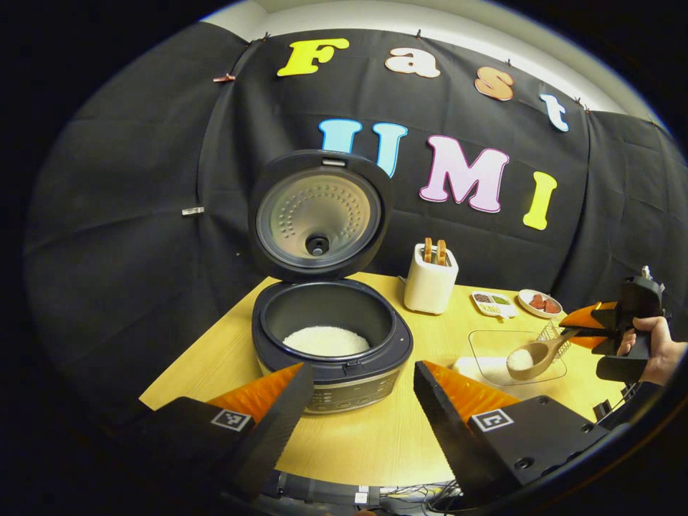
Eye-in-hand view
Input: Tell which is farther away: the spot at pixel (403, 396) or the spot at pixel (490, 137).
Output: The spot at pixel (490, 137)
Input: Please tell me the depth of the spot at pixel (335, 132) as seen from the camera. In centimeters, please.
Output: Around 76.1 cm
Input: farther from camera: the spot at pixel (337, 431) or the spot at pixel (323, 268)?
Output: The spot at pixel (323, 268)
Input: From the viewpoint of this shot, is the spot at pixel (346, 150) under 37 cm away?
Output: No
